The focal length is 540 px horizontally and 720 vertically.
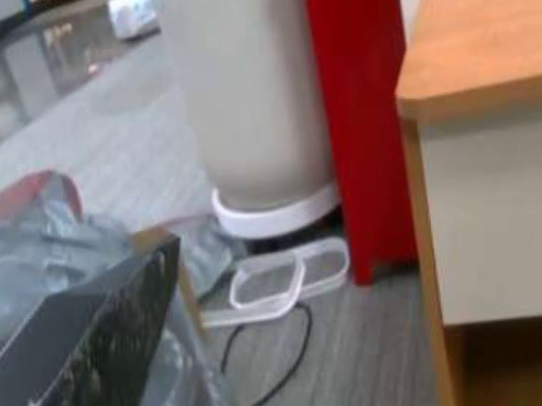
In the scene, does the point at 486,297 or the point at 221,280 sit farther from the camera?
the point at 221,280

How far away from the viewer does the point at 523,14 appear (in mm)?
450

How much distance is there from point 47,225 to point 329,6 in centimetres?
48.7

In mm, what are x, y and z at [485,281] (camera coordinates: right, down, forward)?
(177, 48, 424)

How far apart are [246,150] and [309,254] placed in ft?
0.702

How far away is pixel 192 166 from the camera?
6.045 feet

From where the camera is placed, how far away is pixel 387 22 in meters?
0.862

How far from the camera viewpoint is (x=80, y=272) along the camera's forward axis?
0.768 metres

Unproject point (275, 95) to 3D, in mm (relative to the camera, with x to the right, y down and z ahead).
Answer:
(13, -156, 1063)

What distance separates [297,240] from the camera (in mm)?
1198

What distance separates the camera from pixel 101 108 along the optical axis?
9.193 ft

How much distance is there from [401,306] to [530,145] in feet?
2.001

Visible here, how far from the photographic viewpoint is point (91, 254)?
30.64 inches

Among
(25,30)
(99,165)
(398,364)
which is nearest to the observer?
(398,364)

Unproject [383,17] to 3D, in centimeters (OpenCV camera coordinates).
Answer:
(18.3, -22.5, 86.1)

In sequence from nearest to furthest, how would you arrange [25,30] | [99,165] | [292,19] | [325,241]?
[292,19], [325,241], [99,165], [25,30]

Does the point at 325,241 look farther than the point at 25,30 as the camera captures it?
No

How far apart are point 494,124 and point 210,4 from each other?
0.732 metres

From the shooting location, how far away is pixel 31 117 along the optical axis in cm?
309.7

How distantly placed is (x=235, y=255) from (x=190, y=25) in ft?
1.195

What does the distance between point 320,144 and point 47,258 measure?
56.0 centimetres

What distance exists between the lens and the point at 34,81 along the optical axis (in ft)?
12.592

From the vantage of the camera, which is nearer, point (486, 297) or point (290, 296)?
point (486, 297)
